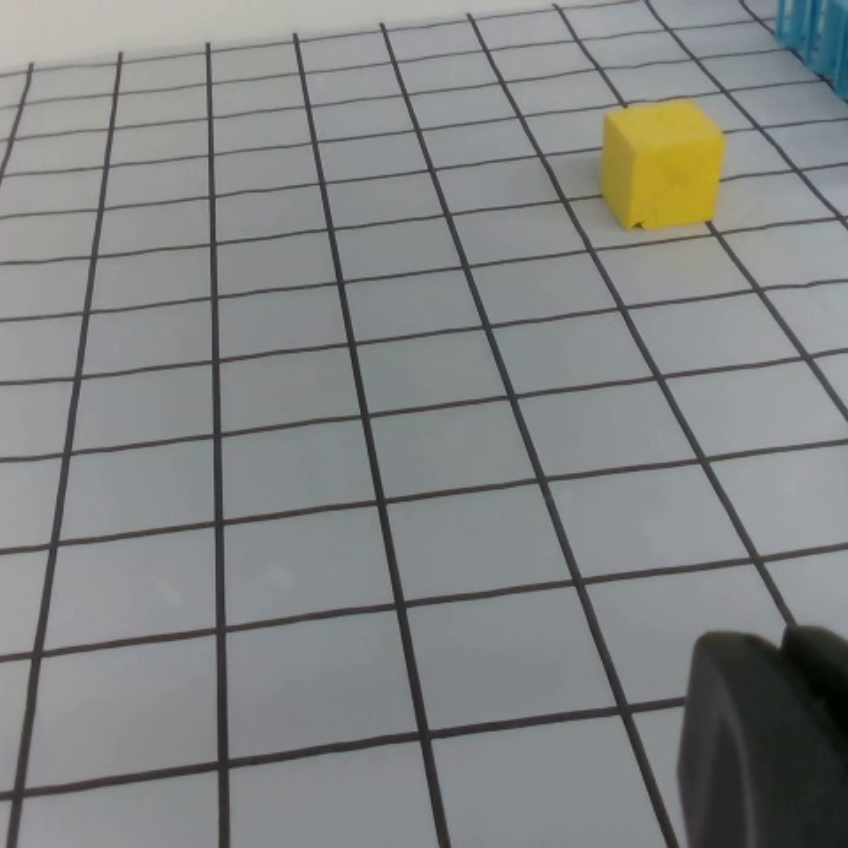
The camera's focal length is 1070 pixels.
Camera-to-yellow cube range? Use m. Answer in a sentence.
From where the picture was taken, the yellow cube is about 0.432 metres away.
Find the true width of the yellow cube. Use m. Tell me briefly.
The yellow cube is approximately 0.048 metres in width.
